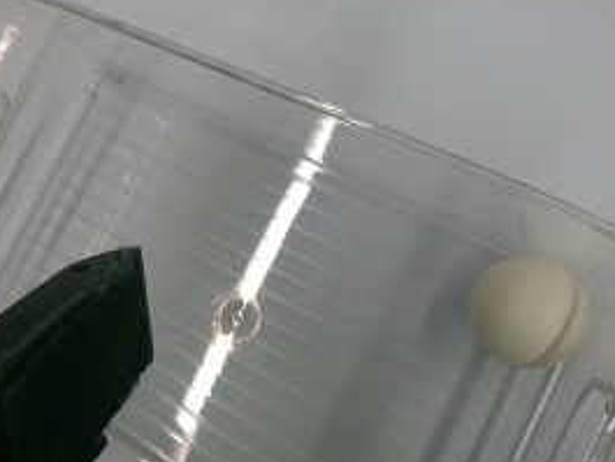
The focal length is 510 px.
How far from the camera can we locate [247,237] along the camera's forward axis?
235mm

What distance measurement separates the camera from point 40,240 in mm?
265

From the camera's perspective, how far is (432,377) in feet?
0.674

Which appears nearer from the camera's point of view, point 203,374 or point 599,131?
point 599,131

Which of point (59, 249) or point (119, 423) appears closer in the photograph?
point (119, 423)

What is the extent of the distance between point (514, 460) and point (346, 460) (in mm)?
68

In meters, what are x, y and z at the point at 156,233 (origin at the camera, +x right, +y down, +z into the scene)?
(-0.071, 0.001, 0.248)

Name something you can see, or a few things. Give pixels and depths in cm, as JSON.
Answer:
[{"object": "bin", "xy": [210, 63], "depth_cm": 25.1}, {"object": "ball", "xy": [534, 307], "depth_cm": 16.1}]

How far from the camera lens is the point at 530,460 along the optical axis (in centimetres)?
19.2

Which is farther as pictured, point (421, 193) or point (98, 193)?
point (98, 193)

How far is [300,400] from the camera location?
219mm

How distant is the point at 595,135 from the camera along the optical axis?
0.202m

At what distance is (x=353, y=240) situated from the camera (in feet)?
0.727

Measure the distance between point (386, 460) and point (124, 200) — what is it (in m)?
0.171

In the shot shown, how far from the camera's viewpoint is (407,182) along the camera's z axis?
0.220 metres

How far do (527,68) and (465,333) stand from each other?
0.387 feet

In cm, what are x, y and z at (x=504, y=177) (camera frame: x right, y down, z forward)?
(8.4, -2.3, 20.6)

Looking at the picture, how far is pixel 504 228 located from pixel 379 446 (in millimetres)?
105
